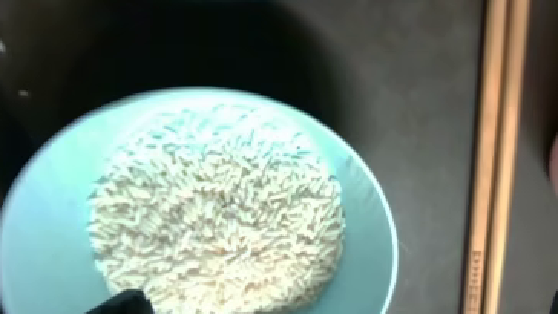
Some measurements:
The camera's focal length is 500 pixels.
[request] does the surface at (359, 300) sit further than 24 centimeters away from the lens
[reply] No.
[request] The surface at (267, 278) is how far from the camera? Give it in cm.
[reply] 20.4 centimeters.
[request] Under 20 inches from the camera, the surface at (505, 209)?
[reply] Yes.
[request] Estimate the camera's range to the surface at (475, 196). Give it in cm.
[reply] 20.4 centimeters.
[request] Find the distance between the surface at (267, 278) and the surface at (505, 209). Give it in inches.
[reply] 4.1 inches.
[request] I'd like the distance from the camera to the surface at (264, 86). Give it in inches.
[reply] 7.4 inches.
